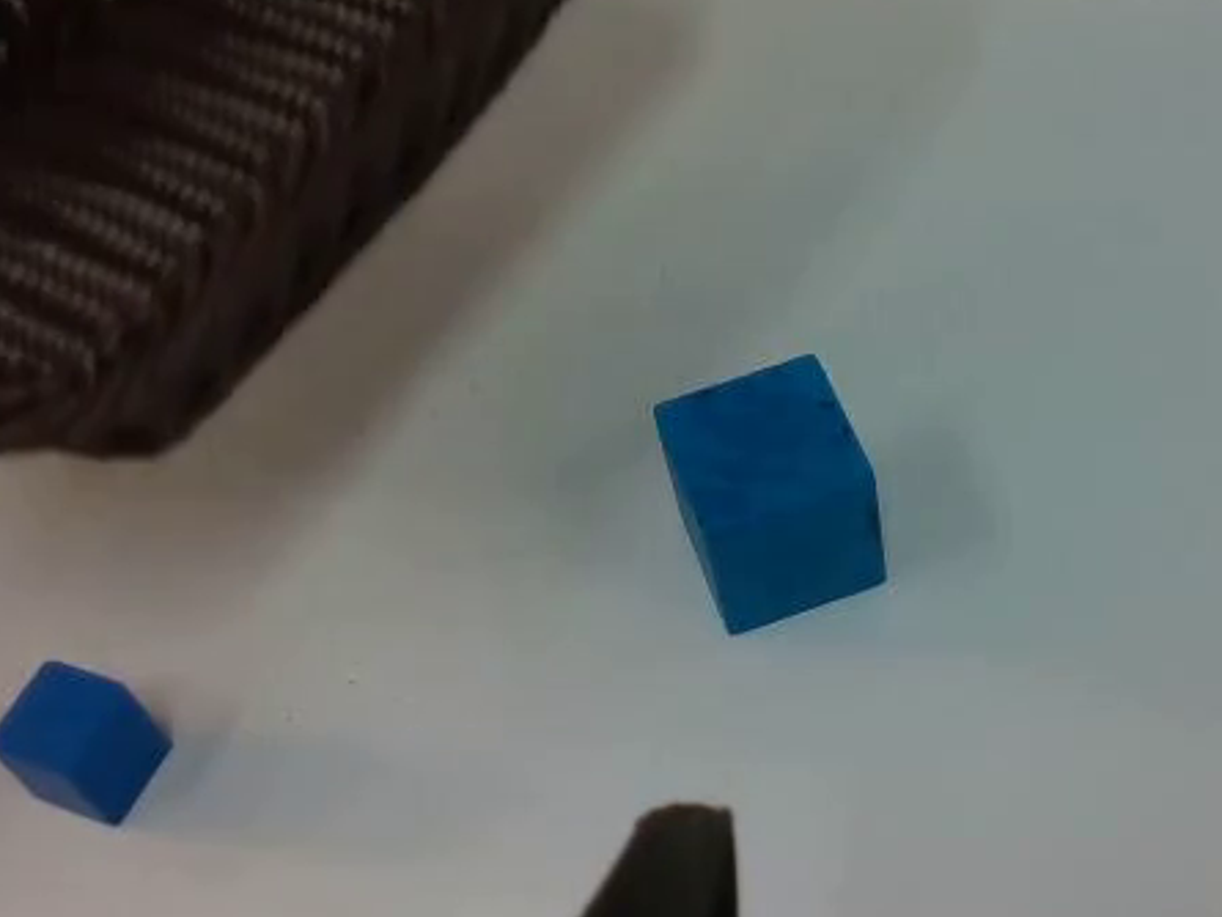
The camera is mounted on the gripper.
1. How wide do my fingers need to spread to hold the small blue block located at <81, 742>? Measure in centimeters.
4.0 cm
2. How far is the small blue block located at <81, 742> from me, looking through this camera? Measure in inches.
17.2 in
